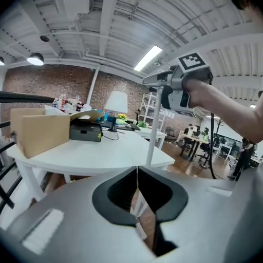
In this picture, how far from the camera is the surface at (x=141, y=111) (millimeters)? 3469
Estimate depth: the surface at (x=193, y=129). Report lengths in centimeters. 225.1
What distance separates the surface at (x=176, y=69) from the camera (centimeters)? 14.0
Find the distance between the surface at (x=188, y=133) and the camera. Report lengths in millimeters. 2291
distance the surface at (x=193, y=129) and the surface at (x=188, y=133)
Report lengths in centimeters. 26.4
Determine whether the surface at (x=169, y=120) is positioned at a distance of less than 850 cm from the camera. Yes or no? Yes
